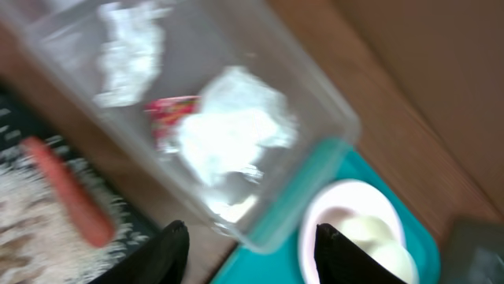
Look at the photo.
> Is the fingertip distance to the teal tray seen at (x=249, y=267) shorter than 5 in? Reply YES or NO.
NO
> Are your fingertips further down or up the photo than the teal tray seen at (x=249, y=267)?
up
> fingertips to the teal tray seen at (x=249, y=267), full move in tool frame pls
0.2 in to the left; 8.2 in down; 5.8 in forward
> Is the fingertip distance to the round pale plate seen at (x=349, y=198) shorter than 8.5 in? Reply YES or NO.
NO
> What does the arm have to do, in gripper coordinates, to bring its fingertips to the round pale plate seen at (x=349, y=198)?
5.7 in to the right; 6.7 in down; 9.2 in forward
